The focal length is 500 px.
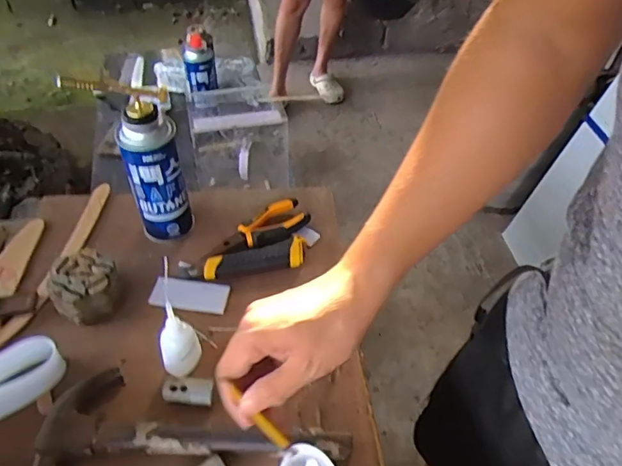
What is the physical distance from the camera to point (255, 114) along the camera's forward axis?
0.818 metres

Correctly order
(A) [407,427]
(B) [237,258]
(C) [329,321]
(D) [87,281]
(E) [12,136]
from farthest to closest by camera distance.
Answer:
(E) [12,136] > (A) [407,427] > (B) [237,258] > (D) [87,281] > (C) [329,321]

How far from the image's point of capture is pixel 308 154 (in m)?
2.072

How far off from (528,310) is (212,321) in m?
0.343

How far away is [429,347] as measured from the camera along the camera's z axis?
148.8cm

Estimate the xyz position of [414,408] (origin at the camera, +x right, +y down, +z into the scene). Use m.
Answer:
(0.274, 0.462, 1.328)

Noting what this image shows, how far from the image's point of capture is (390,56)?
255.0 centimetres

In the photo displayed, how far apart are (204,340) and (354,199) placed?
53.09 inches

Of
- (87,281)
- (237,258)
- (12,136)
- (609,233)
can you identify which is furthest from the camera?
(12,136)

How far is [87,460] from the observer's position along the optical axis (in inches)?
18.56

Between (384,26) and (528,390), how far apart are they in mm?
2254

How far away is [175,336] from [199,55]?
73.8 cm

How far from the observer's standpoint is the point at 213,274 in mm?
635

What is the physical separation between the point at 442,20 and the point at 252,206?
2.153 m

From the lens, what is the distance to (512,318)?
0.488 m

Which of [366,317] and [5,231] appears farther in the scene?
[5,231]

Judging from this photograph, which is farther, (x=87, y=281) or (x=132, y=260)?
(x=132, y=260)

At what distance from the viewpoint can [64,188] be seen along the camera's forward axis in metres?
1.648

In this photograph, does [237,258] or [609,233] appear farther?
[237,258]

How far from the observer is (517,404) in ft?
1.527

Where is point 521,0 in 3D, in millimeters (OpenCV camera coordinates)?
(138, -152, 331)

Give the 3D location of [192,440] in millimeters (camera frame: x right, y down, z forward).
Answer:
(-112, 198, 480)

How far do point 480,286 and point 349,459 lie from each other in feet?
3.830
